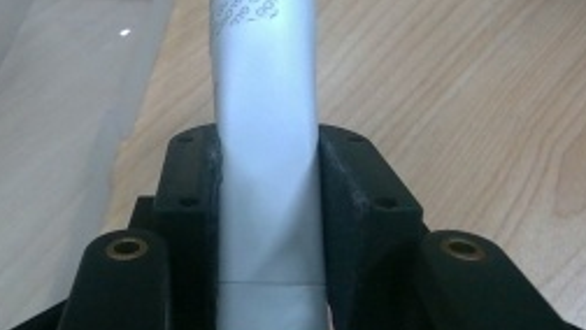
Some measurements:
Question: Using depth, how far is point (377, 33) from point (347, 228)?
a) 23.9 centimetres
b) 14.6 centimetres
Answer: b

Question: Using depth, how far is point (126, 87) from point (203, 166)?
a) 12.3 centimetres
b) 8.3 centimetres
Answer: a

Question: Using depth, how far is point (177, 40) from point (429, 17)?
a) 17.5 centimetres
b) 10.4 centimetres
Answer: b

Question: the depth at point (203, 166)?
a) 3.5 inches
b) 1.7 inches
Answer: a

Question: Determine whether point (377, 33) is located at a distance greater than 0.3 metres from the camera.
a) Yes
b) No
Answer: b

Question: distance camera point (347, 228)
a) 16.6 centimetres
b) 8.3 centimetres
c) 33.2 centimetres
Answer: b

